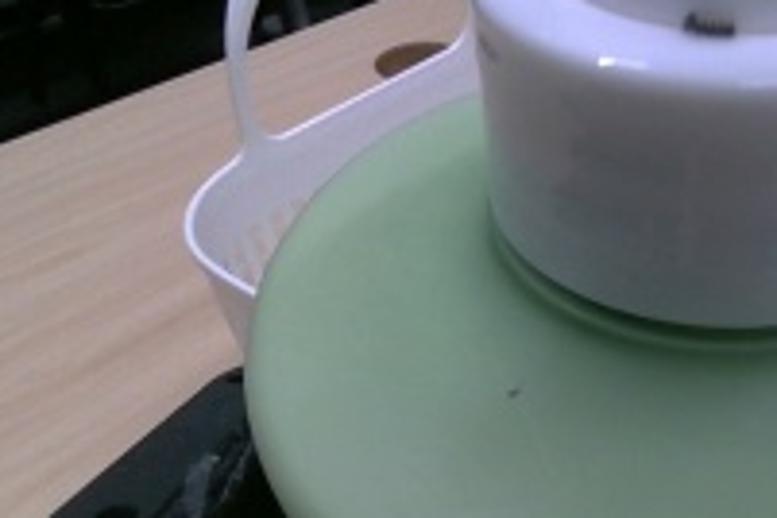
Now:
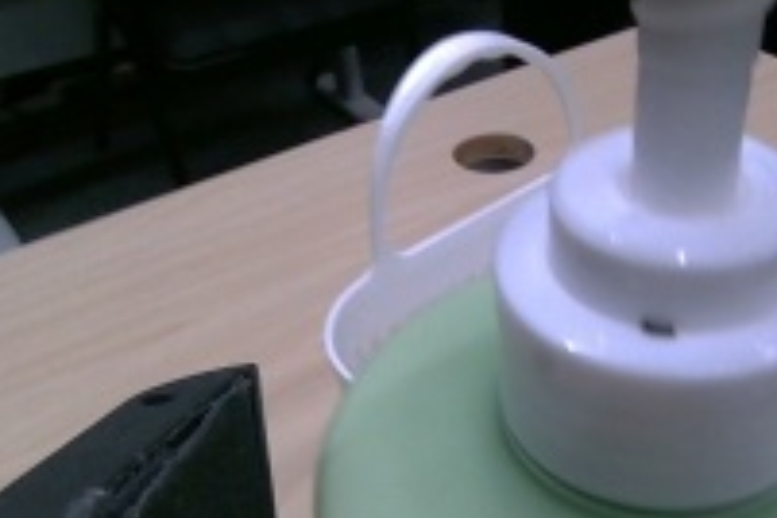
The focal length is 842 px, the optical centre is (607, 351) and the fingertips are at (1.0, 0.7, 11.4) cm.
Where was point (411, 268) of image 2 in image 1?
[289, 151]
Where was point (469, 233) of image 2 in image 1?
[357, 111]
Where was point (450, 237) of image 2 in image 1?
[334, 118]
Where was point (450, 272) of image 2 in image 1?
[337, 151]
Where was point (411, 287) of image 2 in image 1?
[290, 174]
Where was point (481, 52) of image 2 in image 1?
out of view
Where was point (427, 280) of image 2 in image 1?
[309, 164]
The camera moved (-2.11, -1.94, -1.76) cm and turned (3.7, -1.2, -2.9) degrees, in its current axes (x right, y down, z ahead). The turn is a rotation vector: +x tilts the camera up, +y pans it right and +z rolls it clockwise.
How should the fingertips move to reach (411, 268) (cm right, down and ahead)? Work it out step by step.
In image 1: (289, 151)
Lens distortion: small
With the camera's turn undone = (289, 151) rotated by (-3.7, 1.2, 2.9) degrees = (322, 194)
Shift in x = 322 - 411 = -89 px
Pixels from centre = 322 - 607 = -285 px
Depth = (focal length * move right - pixels from centre * move ahead) / shift = (842 * (-2.11) - (-285) * (-1.76)) / (-89) = (-1776.62 - 501.6) / (-89) = -2278.22 / (-89) = 25.6 cm
Right of the camera = (x - centre x) * depth / focal length = (411 - 607) * 25.6 / 842 = -6.0 cm
Down from the camera = (y - centre y) * depth / focal length = (268 - 351) * 25.6 / 842 = -2.5 cm
Offset = (right, down, depth) - fingertips = (-6.0, -2.5, 25.6) - (1.0, 0.7, 11.4) = (-7.0, -3.2, 14.2) cm
If I closed now, would that point be between the fingertips? no
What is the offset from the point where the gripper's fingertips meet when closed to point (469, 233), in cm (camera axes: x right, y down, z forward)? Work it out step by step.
In image 1: (357, 111)
Lens distortion: small
With the camera's turn undone = (357, 111) rotated by (-3.7, 1.2, 2.9) degrees = (391, 158)
Shift in x = 391 - 469 = -78 px
Pixels from centre = 391 - 607 = -216 px
Depth = (focal length * move right - pixels from centre * move ahead) / shift = (842 * (-2.11) - (-216) * (-1.76)) / (-78) = (-1776.62 - 380.16) / (-78) = -2156.78 / (-78) = 27.7 cm
Right of the camera = (x - centre x) * depth / focal length = (469 - 607) * 27.7 / 842 = -4.5 cm
Down from the camera = (y - centre y) * depth / focal length = (233 - 351) * 27.7 / 842 = -3.9 cm
Offset = (right, down, depth) - fingertips = (-4.5, -3.9, 27.7) - (1.0, 0.7, 11.4) = (-5.5, -4.6, 16.3) cm
If I closed now, would that point be between the fingertips? no
